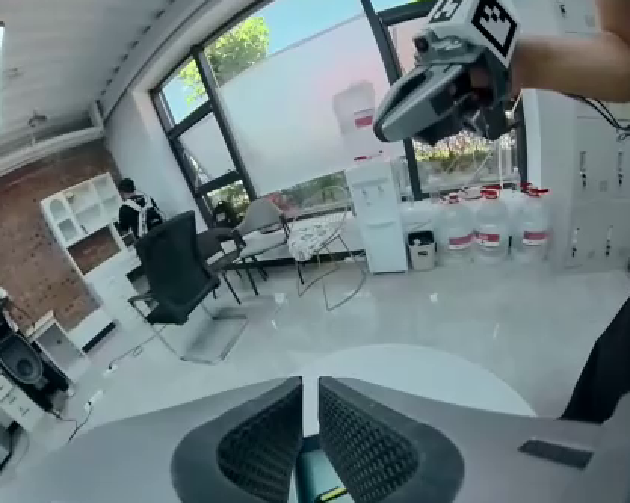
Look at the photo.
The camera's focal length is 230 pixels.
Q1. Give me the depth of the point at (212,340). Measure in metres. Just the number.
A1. 1.821

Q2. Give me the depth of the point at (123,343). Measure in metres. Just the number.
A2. 2.214

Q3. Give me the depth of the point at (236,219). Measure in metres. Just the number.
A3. 3.107

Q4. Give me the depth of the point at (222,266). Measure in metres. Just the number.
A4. 2.242

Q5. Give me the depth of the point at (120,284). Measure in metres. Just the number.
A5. 2.626

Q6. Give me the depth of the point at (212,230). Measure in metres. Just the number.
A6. 2.590

